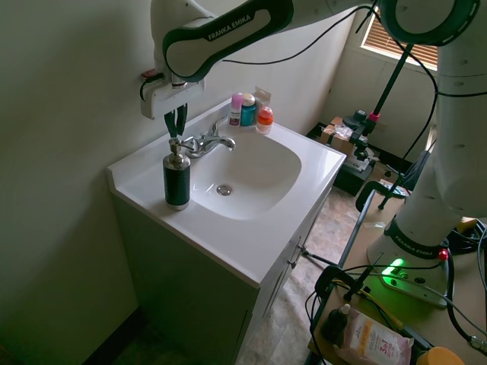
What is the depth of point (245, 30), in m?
0.52
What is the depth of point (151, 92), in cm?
68.2
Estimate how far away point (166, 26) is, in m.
0.62
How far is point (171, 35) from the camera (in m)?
0.56
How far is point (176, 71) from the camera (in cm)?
57.9
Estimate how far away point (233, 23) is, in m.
0.51
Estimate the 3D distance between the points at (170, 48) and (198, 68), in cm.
6.1
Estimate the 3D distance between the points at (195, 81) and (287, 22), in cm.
20.4
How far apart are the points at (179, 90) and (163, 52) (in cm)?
18.4
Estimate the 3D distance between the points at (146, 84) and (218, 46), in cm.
22.2
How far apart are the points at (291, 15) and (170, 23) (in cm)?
26.1
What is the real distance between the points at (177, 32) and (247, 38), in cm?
13.2
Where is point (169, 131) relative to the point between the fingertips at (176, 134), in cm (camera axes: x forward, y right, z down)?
-2.7, -1.5, -0.4
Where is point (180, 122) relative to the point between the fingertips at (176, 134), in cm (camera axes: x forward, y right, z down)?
-1.6, 1.4, -2.9
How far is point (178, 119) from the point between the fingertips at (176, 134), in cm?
4.2
